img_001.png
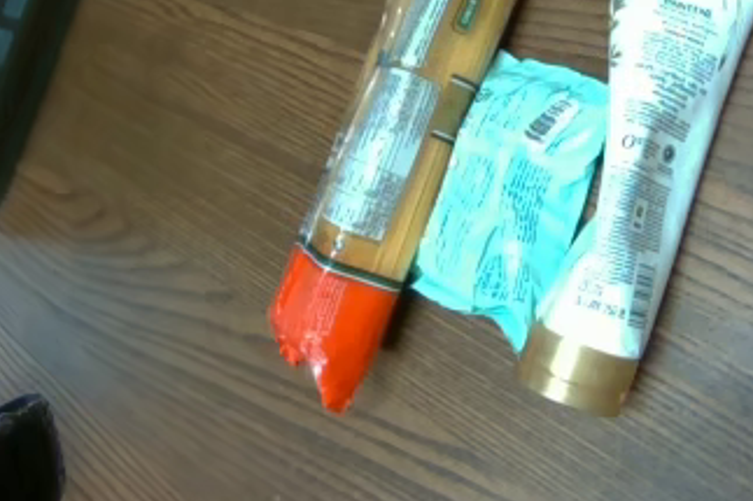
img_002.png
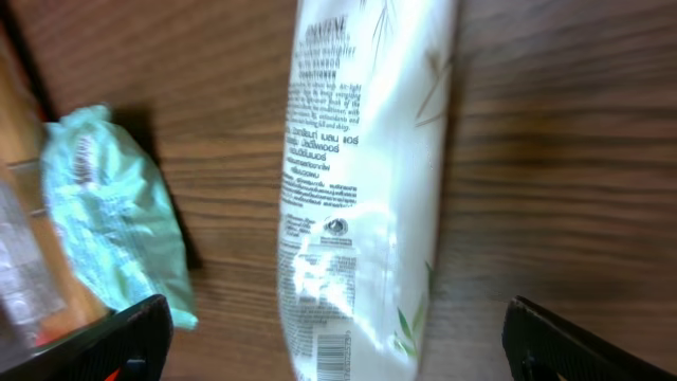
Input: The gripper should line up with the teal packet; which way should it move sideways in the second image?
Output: left
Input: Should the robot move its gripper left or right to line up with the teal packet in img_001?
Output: right
